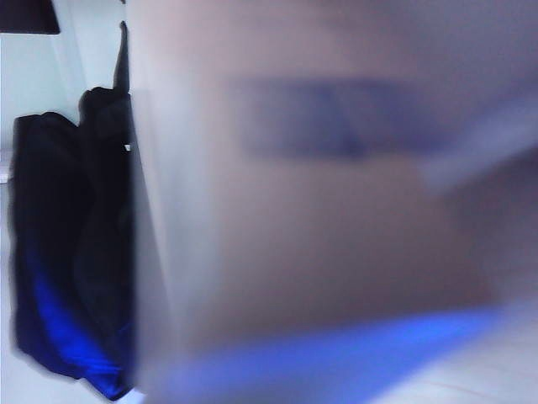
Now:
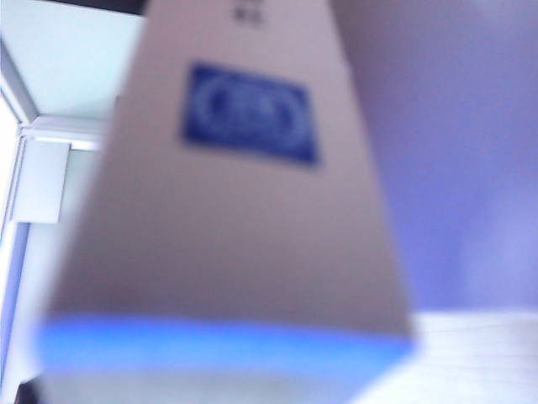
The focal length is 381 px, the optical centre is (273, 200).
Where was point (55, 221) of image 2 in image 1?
out of view
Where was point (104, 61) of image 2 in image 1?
[12, 86]
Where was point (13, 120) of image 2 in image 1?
out of view
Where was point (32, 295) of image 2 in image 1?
out of view
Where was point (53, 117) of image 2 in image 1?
out of view
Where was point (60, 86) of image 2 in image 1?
out of view
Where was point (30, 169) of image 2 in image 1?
out of view
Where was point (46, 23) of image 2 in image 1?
out of view
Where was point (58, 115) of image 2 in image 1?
out of view
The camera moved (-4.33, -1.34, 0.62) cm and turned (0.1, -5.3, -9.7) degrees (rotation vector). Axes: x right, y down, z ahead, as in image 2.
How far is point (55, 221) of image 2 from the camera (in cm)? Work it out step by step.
Same point in image 1: out of view, so can't triangulate
Estimated depth ≈ 77.1 cm
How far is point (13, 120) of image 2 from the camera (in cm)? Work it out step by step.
Same point in image 1: out of view, so can't triangulate
Estimated depth ≈ 78.6 cm
